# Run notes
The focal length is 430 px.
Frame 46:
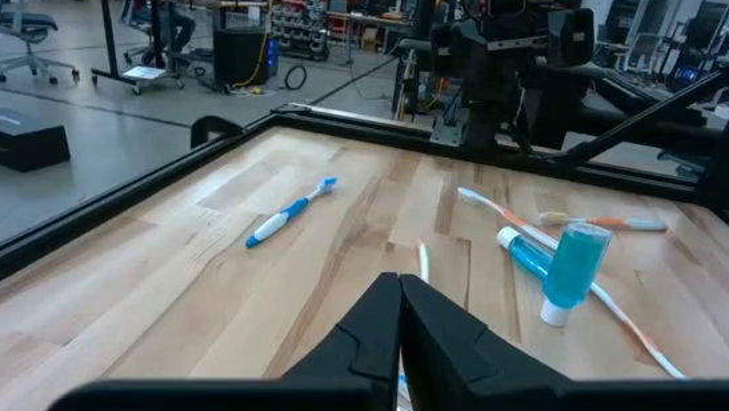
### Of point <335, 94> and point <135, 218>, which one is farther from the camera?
point <335, 94>

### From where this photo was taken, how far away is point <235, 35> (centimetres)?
Roughly 315.5 cm.

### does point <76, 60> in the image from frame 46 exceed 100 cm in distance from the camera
Yep.

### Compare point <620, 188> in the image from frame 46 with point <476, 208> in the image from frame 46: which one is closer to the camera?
Point <476, 208> in the image from frame 46 is closest.

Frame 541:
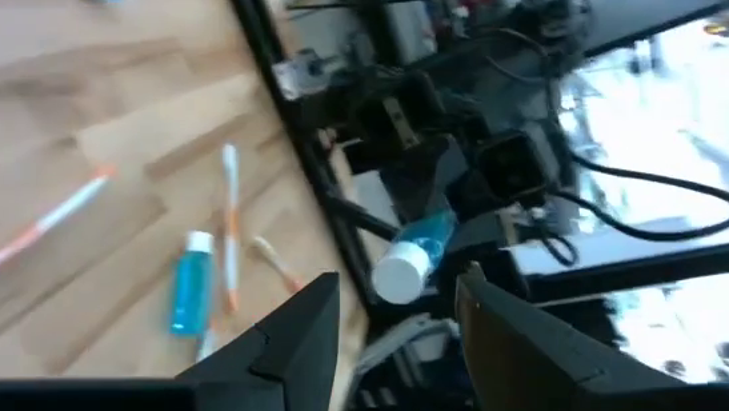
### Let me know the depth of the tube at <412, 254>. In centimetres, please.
Roughly 19.1 cm from the viewpoint.

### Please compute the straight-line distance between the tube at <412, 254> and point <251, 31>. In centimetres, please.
Best guess: 50.0 cm.

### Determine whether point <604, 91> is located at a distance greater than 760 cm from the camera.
Nope.

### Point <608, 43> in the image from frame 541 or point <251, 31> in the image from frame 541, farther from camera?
Point <608, 43> in the image from frame 541 is further away.

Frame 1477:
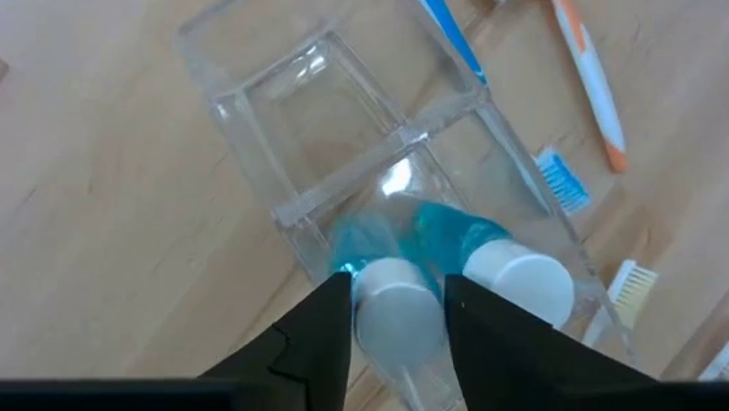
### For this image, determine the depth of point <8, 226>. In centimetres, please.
The camera is 17.8 cm from point <8, 226>.

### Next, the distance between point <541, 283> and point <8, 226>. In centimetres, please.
About 20.6 cm apart.

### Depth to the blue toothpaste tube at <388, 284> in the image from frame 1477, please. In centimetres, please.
Its depth is about 9.6 cm.

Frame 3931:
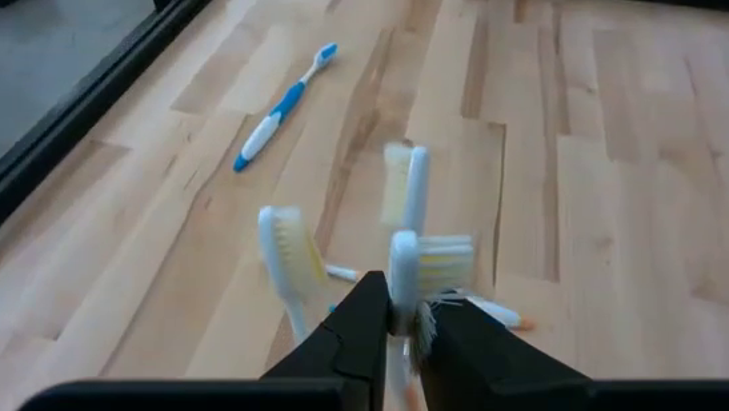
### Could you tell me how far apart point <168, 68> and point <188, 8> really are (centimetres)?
10.1 cm

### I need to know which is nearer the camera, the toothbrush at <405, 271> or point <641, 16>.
The closer one is the toothbrush at <405, 271>.

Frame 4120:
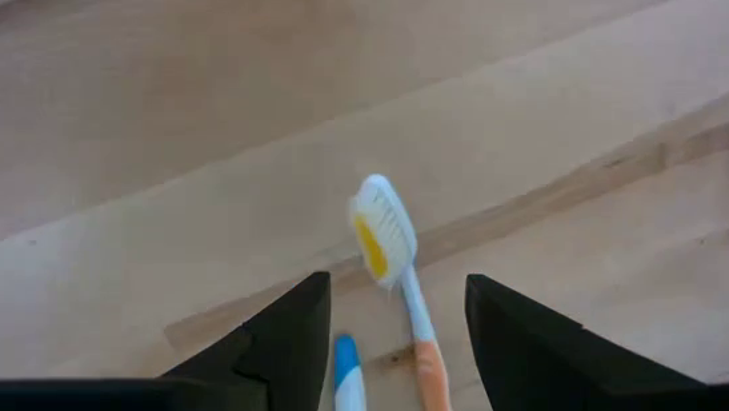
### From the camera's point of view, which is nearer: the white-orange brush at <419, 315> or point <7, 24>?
It's point <7, 24>.

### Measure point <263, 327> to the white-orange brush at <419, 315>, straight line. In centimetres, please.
About 8.6 cm apart.

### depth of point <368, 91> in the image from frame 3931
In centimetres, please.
Maybe 41.9 cm.

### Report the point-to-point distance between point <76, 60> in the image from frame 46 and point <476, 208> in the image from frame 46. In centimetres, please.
367.1 cm or so.

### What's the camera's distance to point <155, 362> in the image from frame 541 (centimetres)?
Around 33.3 cm.

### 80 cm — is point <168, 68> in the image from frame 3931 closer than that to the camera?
Yep.

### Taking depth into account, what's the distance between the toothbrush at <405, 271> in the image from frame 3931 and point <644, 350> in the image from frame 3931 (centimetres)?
It's about 25.3 cm.

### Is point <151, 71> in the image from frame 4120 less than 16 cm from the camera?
Yep.

